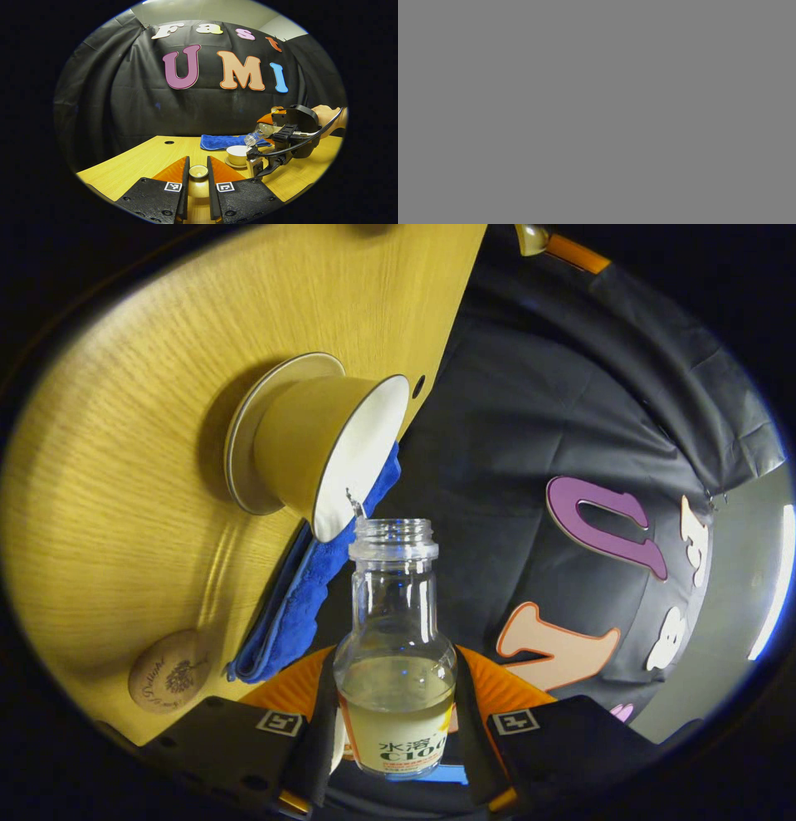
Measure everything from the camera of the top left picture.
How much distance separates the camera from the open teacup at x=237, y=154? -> Roughly 24.0 centimeters
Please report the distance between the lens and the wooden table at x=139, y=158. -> Roughly 27.7 centimeters
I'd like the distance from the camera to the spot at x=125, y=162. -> Roughly 22.0 centimeters
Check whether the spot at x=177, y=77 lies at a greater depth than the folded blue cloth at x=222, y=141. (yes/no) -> Yes
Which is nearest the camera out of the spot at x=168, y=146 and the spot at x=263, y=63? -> The spot at x=168, y=146
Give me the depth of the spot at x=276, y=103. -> Roughly 55.3 centimeters
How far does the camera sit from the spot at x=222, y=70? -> Roughly 54.8 centimeters
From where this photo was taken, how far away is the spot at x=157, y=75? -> Roughly 59.1 centimeters
